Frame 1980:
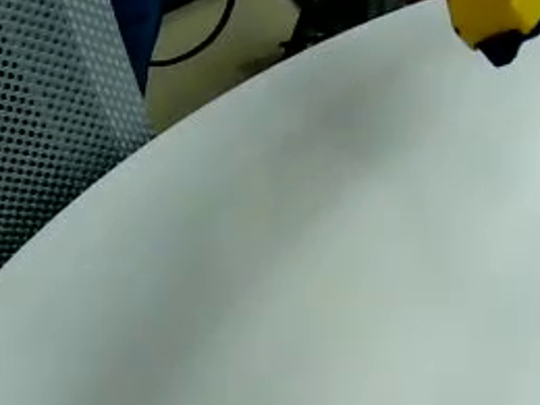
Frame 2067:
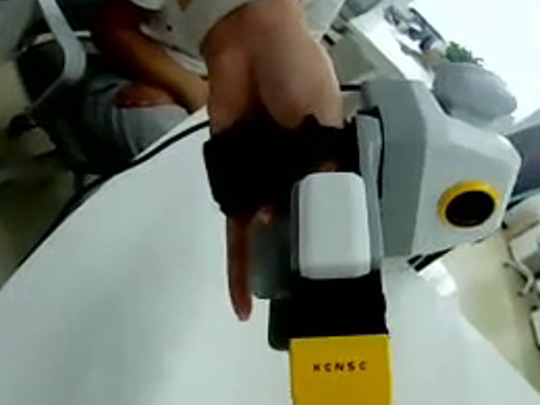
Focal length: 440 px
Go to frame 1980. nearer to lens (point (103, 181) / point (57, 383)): point (57, 383)
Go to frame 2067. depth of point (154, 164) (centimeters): 45.6
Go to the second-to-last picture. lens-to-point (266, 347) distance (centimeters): 13.3
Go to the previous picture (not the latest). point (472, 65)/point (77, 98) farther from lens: point (472, 65)
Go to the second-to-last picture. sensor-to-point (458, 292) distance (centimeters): 15.0
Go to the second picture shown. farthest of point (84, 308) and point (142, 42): point (142, 42)
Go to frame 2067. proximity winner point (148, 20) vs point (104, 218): point (104, 218)
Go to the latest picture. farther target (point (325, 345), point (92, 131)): point (92, 131)
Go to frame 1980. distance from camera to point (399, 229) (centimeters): 16.3
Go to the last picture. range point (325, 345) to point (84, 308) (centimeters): 25.1
